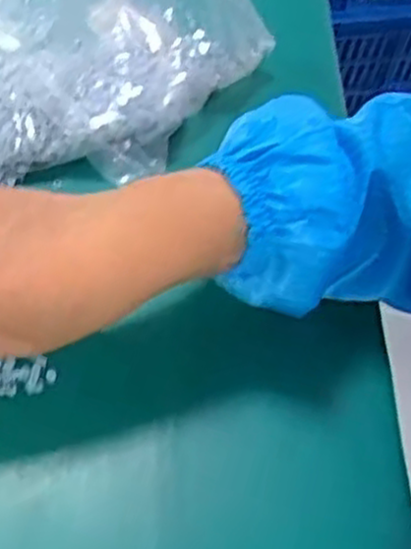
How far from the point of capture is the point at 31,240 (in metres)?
0.317

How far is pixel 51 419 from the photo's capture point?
1.227 ft

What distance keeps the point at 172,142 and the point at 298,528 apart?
23.6 cm

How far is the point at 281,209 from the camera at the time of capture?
1.139ft

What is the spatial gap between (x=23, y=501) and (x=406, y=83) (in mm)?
1154

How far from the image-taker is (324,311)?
1.367 ft

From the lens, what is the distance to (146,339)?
1.311 ft

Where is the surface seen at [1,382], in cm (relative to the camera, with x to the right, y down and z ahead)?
(-9.9, 5.2, 37.3)

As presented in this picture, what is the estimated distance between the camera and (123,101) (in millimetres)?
455

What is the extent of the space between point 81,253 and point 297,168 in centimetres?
10.2

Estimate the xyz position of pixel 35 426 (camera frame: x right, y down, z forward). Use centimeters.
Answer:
(-8.1, 7.3, 37.0)

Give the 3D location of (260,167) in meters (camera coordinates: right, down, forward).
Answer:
(0.024, -0.047, 0.353)

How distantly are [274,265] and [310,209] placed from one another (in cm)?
2.9

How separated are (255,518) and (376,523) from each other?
0.056 m

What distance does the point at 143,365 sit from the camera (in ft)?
1.295

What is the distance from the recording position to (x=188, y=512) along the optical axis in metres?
0.368

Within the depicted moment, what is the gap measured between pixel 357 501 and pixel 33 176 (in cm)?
24.9

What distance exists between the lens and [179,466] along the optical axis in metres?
0.380
